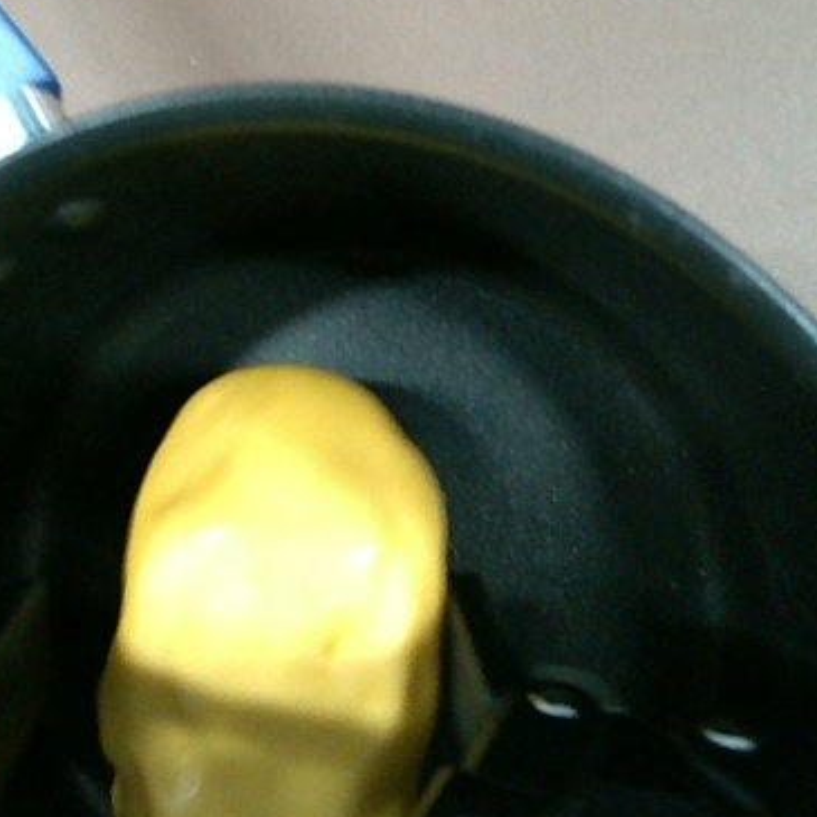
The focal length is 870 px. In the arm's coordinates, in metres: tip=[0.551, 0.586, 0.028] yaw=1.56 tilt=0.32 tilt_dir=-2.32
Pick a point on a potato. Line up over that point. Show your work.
Potato: at (278, 614)
Going straight down, the gripper lands at: (244, 607)
Gap right in the image ~ 0.015 m
Gap up in the image ~ 0.008 m
Image right, in the arm's axes = (cos(yaw), sin(yaw)) = (cos(1.56), sin(1.56)) = (0.011, 1.000)
Image up, in the arm's axes = (-sin(yaw), cos(yaw)) = (-1.000, 0.011)
Move = gap right * image right + gap up * image up = 0.015 * (0.011, 1.000) + 0.008 * (-1.000, 0.011) = (-0.008, 0.015) m
Goal = tip + move = (0.551, 0.586) + (-0.008, 0.015) = (0.543, 0.601) m
Length of the move = sqrt((-0.008)**2 + 0.015**2) = 0.017 m
Lined up before moving (within 0.02 m)? 0.017 < 0.02, so yes
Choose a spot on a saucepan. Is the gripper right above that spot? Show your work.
Saucepan: at (654, 491)
Going straight down, the gripper lands at: (244, 607)
Gap right in the image ~ 0.078 m
Gap up in the image ~ 0.021 m
Image right, in the arm's axes = (cos(yaw), sin(yaw)) = (cos(1.56), sin(1.56)) = (0.011, 1.000)
Image up, in the arm's axes = (-sin(yaw), cos(yaw)) = (-1.000, 0.011)
Move = gap right * image right + gap up * image up = 0.078 * (0.011, 1.000) + 0.021 * (-1.000, 0.011) = (-0.020, 0.078) m
Goal = tip + move = (0.551, 0.586) + (-0.020, 0.078) = (0.531, 0.664) m
Length of the move = sqrt((-0.020)**2 + 0.078**2) = 0.081 m
Lined up (within 0.02 m)? 0.081 >= 0.02, so no
